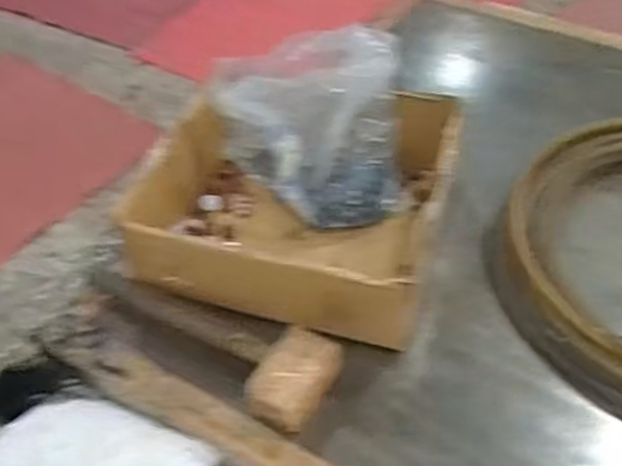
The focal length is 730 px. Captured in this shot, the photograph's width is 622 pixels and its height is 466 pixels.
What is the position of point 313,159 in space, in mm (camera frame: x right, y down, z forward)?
(3, -81, 804)

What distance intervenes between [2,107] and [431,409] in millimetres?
1967

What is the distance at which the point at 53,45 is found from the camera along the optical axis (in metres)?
2.42

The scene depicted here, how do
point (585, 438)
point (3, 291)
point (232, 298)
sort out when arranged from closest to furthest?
point (585, 438) → point (232, 298) → point (3, 291)

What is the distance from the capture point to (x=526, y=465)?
2.109ft

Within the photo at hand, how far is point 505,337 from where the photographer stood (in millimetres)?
742

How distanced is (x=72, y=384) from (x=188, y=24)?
166.3 centimetres

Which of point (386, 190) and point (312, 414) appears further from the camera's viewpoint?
point (386, 190)

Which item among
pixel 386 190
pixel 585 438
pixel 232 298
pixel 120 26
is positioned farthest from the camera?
pixel 120 26

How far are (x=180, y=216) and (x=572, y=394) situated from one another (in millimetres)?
482

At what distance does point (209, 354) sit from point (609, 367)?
39.3 cm

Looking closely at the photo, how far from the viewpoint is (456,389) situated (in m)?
0.70

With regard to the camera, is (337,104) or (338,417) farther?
(337,104)

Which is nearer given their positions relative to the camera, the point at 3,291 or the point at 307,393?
the point at 307,393

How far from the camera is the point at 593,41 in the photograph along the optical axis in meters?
1.17

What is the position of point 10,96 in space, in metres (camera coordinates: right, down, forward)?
(-0.926, -0.420, 2.272)

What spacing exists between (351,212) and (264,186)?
12.2 cm

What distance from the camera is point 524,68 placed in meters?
1.20

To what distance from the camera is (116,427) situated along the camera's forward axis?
2.268 feet

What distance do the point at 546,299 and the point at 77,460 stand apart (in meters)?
0.48

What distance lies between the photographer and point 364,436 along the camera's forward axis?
681mm

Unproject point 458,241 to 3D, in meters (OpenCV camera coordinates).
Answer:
(0.176, 0.010, 0.863)

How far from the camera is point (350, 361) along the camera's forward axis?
2.435ft
